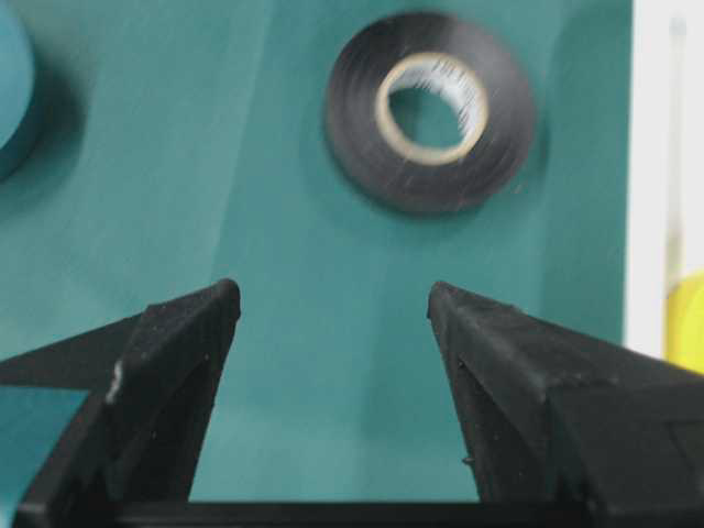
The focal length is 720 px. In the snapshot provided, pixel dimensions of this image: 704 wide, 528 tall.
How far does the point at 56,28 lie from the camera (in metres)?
0.240

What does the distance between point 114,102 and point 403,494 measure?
161 mm

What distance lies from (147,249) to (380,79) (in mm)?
94

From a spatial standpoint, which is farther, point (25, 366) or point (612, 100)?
point (612, 100)

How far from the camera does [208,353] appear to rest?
0.134 metres

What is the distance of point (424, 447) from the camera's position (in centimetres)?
23.7

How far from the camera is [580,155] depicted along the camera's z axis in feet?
0.847

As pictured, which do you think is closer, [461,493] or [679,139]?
[461,493]

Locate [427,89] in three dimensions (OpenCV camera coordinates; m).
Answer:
(0.028, -0.066, 0.254)

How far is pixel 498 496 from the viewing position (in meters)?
0.116

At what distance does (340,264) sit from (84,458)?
6.48 inches

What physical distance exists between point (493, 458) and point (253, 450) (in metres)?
0.124

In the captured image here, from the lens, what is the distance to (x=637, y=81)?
0.220 m

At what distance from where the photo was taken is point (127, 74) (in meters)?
0.241

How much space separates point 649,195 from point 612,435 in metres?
0.152

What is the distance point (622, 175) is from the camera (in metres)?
0.259

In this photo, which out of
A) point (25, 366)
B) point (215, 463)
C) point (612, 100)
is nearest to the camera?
point (25, 366)

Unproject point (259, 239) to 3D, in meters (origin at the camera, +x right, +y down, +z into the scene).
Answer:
(-0.030, -0.012, 0.239)

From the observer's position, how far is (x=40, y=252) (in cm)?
22.9

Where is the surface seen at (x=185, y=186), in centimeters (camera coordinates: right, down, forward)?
(-5.4, -2.9, 23.8)

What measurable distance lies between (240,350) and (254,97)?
8.6 centimetres

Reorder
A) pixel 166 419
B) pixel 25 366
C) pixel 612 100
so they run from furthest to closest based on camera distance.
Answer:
1. pixel 612 100
2. pixel 166 419
3. pixel 25 366

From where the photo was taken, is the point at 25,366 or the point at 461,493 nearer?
the point at 25,366
